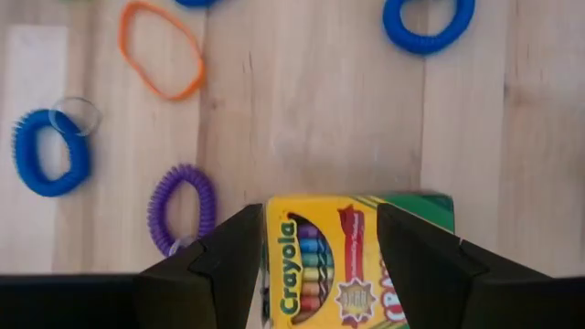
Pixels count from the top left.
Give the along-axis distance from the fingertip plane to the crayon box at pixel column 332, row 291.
Approximately 2.3 cm

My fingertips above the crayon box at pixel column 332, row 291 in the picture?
Yes

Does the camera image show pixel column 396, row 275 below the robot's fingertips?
Yes

